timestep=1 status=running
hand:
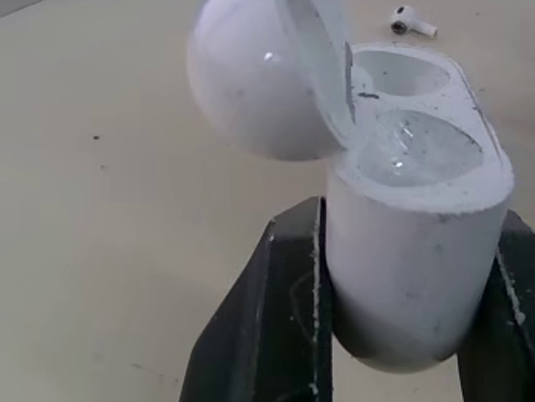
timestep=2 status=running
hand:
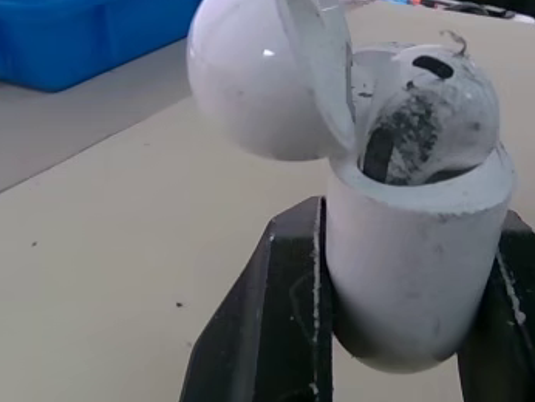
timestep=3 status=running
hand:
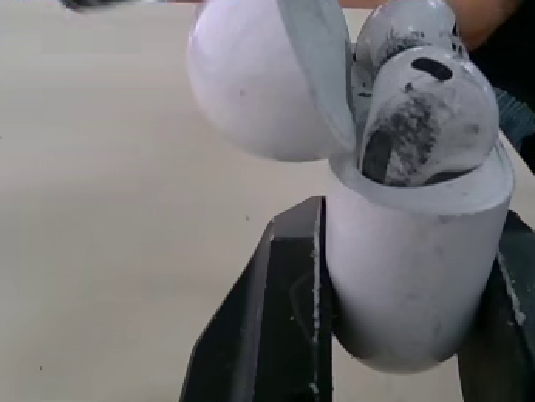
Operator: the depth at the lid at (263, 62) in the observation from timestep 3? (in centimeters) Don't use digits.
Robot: six centimetres
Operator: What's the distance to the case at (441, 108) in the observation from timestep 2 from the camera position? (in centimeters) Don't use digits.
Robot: six centimetres
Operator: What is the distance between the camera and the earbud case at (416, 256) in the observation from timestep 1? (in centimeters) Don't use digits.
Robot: six centimetres
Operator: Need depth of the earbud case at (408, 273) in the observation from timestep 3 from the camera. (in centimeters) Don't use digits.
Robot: six centimetres
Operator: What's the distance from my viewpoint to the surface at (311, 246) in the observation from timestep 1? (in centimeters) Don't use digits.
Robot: eight centimetres
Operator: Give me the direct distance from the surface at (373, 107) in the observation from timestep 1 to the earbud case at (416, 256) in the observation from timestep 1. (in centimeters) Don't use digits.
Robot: two centimetres
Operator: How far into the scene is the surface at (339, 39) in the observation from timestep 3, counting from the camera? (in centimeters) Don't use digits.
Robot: seven centimetres
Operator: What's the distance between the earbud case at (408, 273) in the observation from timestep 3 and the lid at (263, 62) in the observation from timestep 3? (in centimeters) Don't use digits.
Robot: three centimetres
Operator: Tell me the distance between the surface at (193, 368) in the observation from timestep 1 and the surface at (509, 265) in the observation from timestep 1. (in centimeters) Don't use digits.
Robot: four centimetres
